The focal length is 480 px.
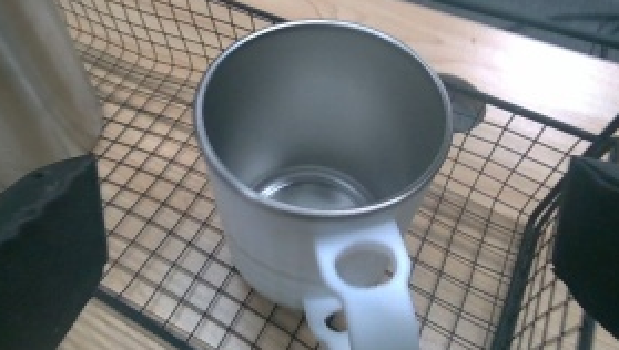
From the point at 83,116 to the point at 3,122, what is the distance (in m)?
0.048

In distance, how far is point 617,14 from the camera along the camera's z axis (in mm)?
1377

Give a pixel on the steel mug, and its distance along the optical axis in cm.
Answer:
(320, 169), 25.6 cm

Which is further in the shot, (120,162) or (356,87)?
(120,162)

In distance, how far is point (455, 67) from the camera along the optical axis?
322 mm

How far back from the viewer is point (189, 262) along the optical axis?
23.8cm

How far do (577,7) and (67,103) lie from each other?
5.000 feet

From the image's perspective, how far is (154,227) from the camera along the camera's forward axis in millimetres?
248

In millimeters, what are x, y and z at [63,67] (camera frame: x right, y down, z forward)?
(-124, -54, 233)

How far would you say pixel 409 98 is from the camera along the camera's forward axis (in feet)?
0.634

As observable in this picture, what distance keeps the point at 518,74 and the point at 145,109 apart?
0.242 meters

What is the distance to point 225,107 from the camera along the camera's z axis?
19.1 centimetres

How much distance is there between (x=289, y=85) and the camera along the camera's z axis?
0.212m

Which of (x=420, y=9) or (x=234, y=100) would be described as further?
(x=420, y=9)

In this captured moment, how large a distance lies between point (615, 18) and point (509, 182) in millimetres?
1398

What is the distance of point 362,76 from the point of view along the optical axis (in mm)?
205

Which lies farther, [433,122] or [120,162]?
[120,162]

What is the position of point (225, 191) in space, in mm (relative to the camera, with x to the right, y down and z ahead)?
(-26, 5, 149)
